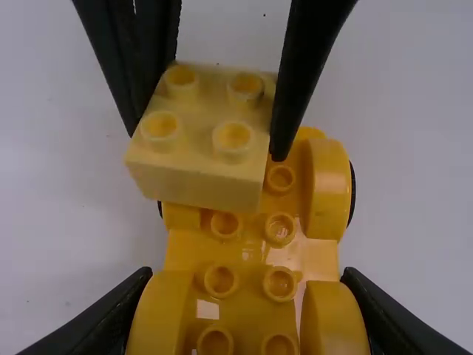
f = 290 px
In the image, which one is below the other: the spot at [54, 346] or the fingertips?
The spot at [54, 346]
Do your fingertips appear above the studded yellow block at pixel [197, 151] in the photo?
No
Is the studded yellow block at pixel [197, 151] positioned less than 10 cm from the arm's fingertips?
Yes
